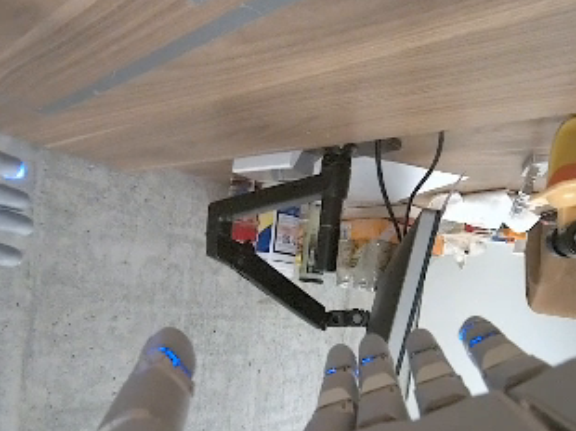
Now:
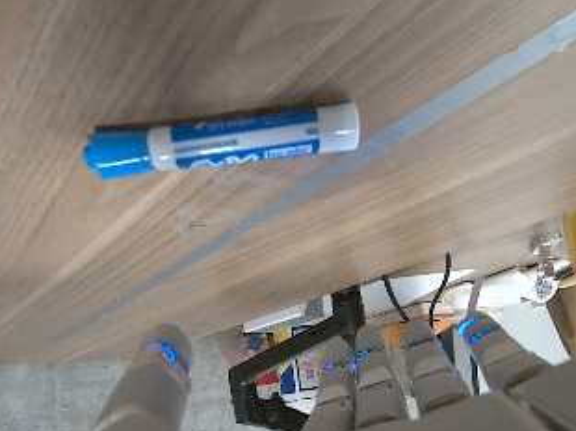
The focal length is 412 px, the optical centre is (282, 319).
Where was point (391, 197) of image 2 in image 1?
[394, 28]
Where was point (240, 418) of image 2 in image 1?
[210, 252]
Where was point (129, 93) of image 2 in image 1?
out of view
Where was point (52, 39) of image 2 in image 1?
out of view
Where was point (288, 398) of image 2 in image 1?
[262, 255]
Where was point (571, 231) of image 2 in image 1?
[558, 147]
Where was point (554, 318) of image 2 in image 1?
[527, 263]
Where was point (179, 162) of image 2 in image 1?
out of view
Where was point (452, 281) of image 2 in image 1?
[443, 185]
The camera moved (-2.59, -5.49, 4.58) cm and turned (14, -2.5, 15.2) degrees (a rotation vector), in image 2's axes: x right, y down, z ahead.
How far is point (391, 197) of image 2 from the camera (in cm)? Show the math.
Match in image 1: (394, 28)
Lens distortion: small, but non-square pixels can throw off triangulation
Depth: about 29.6 cm
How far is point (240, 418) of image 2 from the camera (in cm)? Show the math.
Match in image 1: (210, 252)
Lens distortion: small, but non-square pixels can throw off triangulation
Depth: about 73.3 cm
